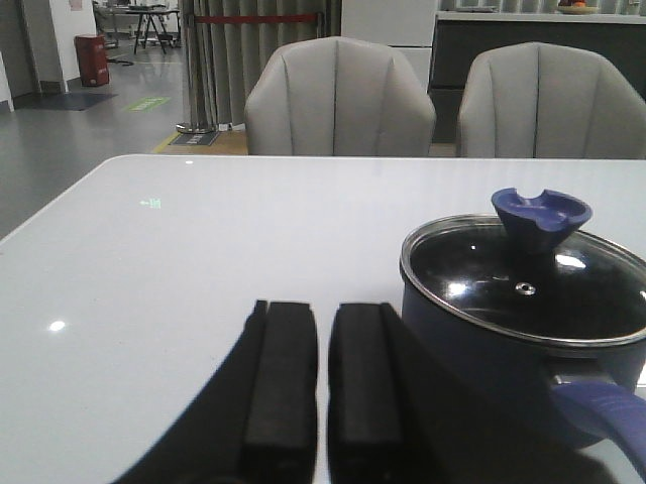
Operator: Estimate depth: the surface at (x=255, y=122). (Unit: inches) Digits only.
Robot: 48.3
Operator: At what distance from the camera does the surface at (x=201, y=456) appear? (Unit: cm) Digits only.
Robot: 6.3
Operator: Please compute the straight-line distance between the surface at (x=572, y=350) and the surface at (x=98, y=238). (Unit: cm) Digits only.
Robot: 49.7
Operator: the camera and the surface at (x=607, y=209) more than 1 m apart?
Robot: No.
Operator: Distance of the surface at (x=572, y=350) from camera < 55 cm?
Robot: Yes.
